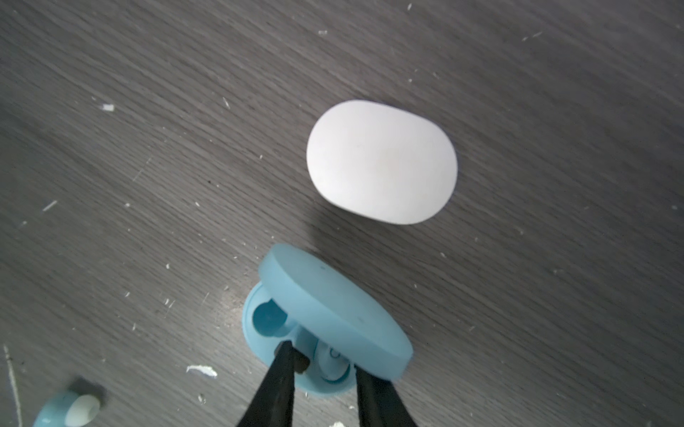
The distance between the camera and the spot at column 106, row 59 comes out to 12.1 centimetres.
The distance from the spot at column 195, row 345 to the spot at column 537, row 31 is 22.0 centimetres.
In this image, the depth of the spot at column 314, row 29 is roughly 11.6 centimetres.
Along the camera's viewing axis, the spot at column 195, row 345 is 12.3 centimetres out.
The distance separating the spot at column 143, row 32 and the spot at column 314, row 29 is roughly 8.6 centimetres.
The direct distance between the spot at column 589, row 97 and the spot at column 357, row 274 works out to 13.4 centimetres.
